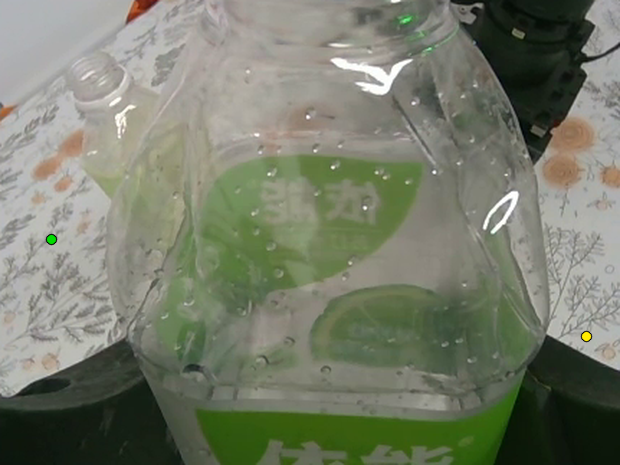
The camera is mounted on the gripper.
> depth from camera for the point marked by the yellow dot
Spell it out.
Thirty-six centimetres.
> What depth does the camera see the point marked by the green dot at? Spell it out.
Fifty-three centimetres.
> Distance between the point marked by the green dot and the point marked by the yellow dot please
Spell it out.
Forty-five centimetres.
